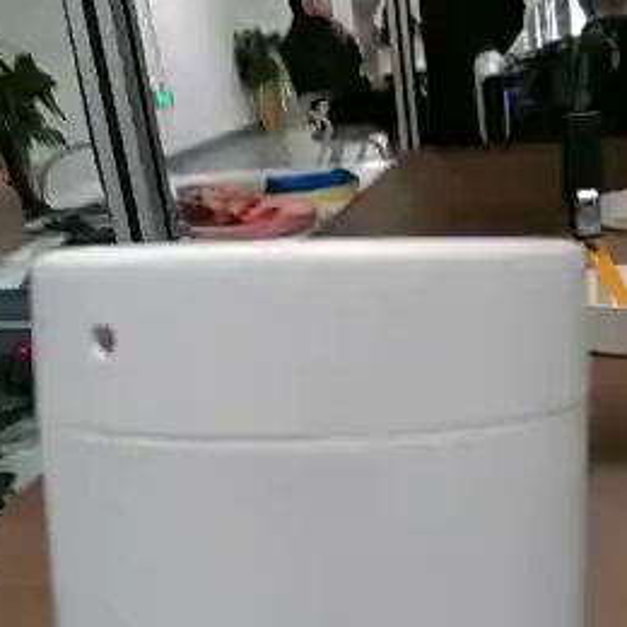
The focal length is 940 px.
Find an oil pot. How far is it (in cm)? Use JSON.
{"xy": [314, 594], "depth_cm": 8.3}
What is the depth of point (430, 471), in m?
0.083
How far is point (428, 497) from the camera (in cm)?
8.4
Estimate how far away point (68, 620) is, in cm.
9.6
